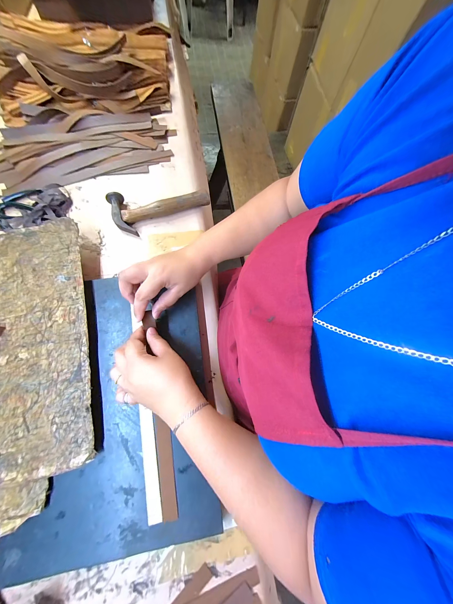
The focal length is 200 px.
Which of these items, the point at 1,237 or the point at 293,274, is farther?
the point at 1,237

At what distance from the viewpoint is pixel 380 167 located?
0.157 metres

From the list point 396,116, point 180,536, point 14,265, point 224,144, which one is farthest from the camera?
point 224,144

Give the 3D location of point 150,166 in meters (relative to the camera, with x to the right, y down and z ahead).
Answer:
(-0.173, -0.313, 0.465)

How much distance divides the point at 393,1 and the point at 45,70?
1.144 metres

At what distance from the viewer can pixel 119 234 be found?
420 millimetres

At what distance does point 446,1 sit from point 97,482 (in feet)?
4.871

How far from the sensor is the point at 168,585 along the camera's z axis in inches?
11.10

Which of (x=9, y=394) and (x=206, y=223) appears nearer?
(x=9, y=394)

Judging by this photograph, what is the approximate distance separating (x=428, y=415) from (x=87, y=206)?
581 mm

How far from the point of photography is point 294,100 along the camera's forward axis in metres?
1.388

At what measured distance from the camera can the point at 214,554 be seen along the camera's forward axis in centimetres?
29.1

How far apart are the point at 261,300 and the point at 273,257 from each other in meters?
0.046

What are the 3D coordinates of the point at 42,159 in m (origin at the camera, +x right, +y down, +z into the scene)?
(-0.386, -0.303, 0.430)

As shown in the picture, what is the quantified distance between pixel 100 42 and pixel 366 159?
764mm

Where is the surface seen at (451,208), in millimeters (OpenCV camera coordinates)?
(142, -59, 126)

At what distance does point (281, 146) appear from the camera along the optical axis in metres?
1.520

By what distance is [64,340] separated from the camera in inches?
12.65

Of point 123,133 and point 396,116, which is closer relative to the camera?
point 396,116

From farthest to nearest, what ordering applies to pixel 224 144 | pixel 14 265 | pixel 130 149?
pixel 224 144 > pixel 130 149 > pixel 14 265

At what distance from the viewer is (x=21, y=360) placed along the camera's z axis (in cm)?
31.6

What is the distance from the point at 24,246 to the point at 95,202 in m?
0.155

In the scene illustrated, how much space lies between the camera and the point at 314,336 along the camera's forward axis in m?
0.181
